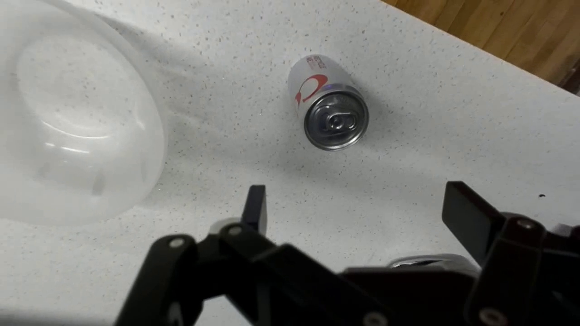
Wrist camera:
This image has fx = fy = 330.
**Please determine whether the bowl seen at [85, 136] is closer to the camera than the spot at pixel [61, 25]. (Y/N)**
N

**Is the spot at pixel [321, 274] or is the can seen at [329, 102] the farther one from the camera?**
the can seen at [329, 102]

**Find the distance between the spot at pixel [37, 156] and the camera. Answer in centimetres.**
33.3 cm

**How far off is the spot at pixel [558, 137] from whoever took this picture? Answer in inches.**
17.2 in

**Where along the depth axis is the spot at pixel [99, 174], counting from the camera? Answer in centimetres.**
34.6 cm

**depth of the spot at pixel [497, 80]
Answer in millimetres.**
381 mm

